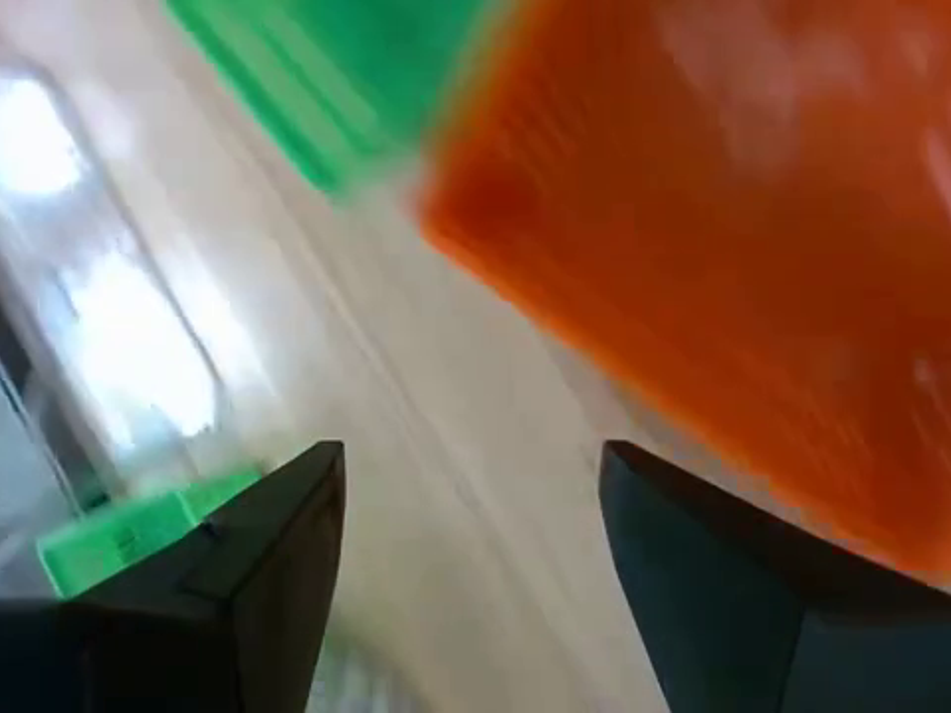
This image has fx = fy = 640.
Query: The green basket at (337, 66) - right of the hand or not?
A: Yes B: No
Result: B
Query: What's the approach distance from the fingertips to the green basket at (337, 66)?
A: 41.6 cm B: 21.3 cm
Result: B
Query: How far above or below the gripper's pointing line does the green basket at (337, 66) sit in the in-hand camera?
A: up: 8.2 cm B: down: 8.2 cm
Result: A
